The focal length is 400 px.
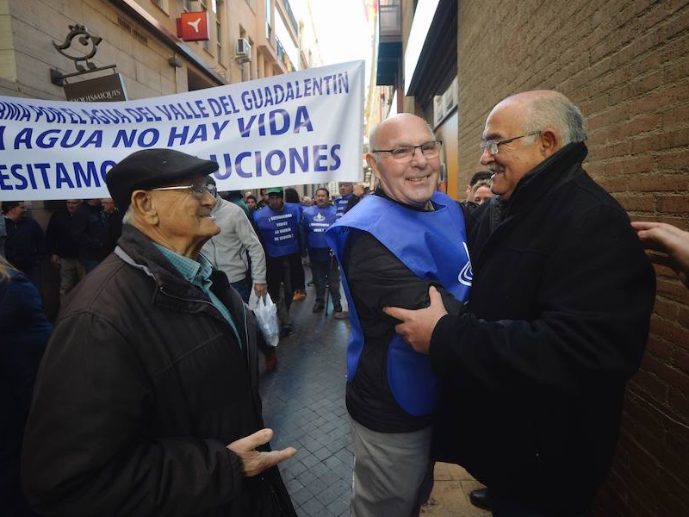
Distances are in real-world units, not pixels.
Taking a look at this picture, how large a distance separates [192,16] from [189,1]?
193 cm

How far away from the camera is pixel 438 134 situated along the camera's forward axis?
913 centimetres

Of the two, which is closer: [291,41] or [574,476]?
[574,476]

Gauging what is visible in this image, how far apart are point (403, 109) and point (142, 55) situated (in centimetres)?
919

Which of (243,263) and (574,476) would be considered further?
(243,263)

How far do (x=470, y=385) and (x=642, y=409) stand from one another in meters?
1.40

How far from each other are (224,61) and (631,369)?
1800 cm

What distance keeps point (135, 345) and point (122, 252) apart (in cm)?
35

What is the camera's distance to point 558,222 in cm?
132

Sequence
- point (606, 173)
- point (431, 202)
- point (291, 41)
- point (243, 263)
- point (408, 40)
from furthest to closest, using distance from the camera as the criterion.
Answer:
point (291, 41)
point (408, 40)
point (243, 263)
point (606, 173)
point (431, 202)

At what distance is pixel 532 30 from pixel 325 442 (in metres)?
3.97

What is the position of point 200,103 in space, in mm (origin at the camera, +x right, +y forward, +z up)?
(-1145, 3157, 1227)

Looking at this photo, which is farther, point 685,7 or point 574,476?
point 685,7

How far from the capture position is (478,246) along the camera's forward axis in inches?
73.3

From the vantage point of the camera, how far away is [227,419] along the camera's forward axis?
136 centimetres

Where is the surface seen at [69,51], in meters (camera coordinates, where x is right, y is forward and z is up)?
(-5.04, 7.28, 3.80)

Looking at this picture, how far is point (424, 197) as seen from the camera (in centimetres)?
175

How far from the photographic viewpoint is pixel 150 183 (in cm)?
138

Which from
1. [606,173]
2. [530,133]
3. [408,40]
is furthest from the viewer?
[408,40]

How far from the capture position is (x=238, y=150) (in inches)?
123

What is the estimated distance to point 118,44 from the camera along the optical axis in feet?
28.3

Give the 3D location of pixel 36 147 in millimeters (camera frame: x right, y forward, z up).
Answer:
(-2503, 3229, 900)

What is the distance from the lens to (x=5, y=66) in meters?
6.16
